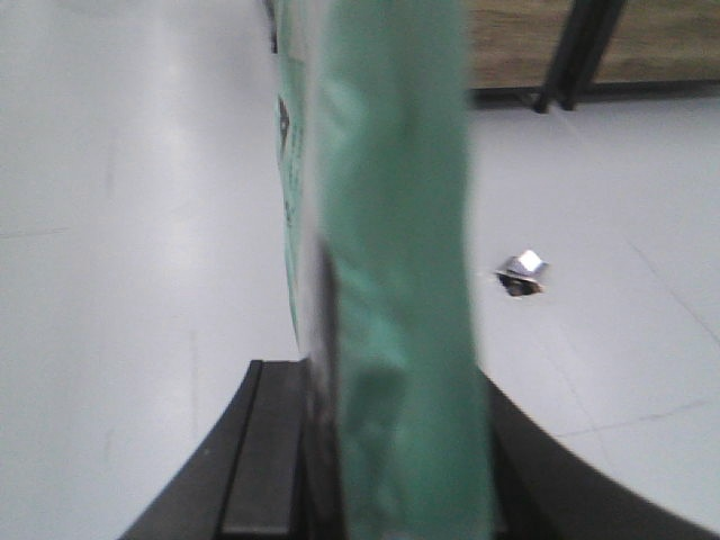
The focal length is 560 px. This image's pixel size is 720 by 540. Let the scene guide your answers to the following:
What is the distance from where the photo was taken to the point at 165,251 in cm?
150.0

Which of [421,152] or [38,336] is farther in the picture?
[38,336]

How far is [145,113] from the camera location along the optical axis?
6.553 feet

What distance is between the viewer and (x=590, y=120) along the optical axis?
231.5cm

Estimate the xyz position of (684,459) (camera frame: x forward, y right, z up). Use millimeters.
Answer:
(1213, 705, -452)

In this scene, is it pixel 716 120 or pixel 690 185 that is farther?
pixel 716 120

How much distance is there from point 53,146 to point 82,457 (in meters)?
1.118

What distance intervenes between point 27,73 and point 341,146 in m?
2.481

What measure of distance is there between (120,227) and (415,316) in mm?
1614

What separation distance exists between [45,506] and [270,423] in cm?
114.4

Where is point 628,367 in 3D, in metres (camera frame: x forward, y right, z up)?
(1.383, 0.665, -0.286)

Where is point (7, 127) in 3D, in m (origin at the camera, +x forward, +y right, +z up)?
(1.839, -1.157, 0.409)

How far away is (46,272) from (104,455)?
1.793ft

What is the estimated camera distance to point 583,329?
4.786ft

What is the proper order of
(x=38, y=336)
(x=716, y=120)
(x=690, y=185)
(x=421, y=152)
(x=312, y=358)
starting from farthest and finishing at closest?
(x=716, y=120)
(x=690, y=185)
(x=38, y=336)
(x=312, y=358)
(x=421, y=152)

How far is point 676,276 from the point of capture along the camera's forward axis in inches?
65.13

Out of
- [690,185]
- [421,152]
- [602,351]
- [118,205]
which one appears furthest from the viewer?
[690,185]

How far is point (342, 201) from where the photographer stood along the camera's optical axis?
7.4 centimetres

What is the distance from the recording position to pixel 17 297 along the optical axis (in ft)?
4.365

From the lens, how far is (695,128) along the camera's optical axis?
2.374 metres

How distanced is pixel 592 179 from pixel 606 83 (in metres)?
0.590

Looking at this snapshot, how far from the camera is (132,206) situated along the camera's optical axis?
1619mm

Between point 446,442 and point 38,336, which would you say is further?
point 38,336
